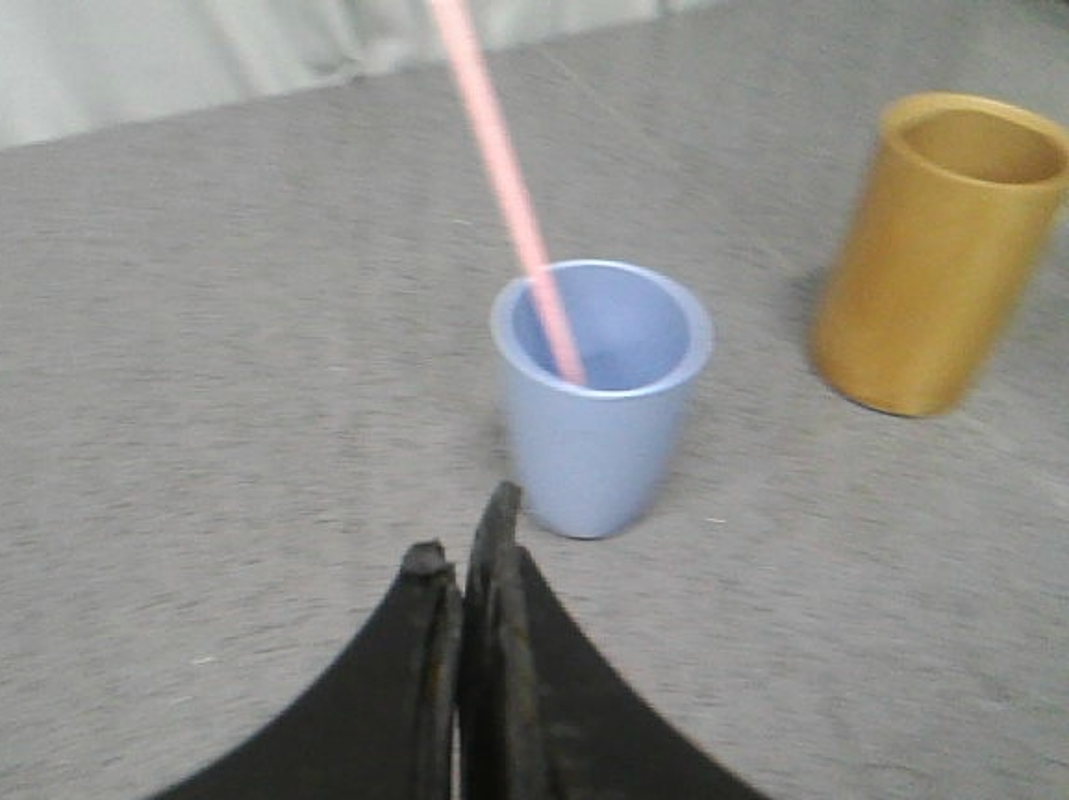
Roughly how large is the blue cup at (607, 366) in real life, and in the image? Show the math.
Real size ≈ 11.2 cm
Endpoints: (591, 261), (631, 521)
Size in the image = √((631 − 591)² + (521 − 261)²) = 263 px
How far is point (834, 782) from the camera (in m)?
0.330
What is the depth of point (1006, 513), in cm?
41.3
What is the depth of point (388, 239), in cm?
55.7
